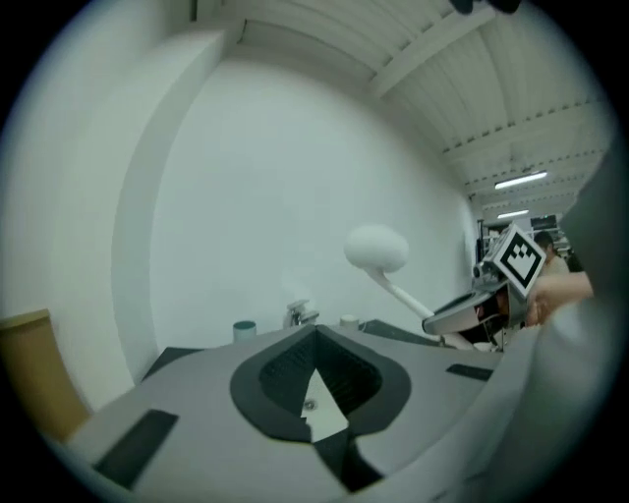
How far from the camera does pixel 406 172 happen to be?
1.036 metres

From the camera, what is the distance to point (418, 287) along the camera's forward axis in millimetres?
1108

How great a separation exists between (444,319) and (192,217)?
0.786 meters

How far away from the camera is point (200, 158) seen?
0.485 meters

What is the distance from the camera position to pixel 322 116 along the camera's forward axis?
2.388 feet

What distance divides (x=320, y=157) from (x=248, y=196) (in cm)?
44.2

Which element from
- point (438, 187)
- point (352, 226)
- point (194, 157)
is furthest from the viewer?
point (438, 187)

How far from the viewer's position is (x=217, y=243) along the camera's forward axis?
1.769 feet

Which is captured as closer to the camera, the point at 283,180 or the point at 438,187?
the point at 283,180

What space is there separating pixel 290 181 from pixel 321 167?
0.659ft

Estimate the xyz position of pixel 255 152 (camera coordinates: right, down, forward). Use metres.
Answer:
(-0.279, -0.455, 0.585)

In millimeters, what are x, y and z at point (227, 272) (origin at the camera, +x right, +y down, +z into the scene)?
(-361, 89, 554)

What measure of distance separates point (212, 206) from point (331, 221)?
1.832 feet

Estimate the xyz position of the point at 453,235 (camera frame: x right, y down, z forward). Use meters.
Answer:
(1.730, -0.197, 1.459)

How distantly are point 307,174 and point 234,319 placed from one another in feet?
2.489

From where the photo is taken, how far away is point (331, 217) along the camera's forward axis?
2.488 feet

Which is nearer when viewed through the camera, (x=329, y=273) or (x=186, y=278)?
(x=186, y=278)

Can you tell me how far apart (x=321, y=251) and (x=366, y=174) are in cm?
58.5

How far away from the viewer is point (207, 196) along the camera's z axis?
1.693ft

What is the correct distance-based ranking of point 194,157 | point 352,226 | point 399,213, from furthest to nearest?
point 399,213
point 352,226
point 194,157

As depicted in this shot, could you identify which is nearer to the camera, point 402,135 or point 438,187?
point 402,135

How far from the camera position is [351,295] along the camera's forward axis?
80.7 cm

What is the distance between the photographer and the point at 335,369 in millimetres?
78
